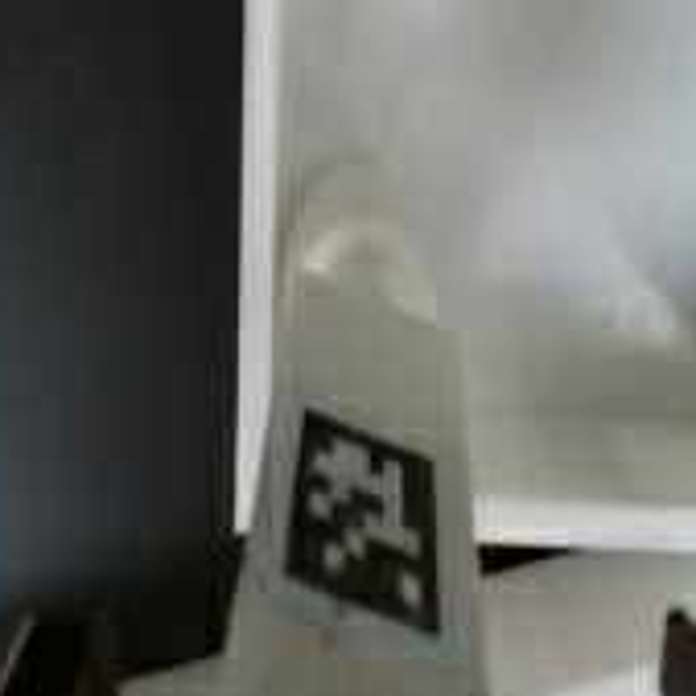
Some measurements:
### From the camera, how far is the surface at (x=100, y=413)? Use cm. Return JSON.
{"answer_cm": 16.7}

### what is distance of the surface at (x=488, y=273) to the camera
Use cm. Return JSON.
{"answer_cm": 16.6}

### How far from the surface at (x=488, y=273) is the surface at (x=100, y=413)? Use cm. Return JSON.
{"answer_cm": 10.1}

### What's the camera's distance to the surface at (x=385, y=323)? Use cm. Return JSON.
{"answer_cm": 11.6}

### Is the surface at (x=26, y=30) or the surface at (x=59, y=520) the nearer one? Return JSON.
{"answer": "surface at (x=26, y=30)"}

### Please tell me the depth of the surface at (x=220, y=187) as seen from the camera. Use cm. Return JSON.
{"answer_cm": 15.6}

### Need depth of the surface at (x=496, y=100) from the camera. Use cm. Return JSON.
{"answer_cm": 15.6}

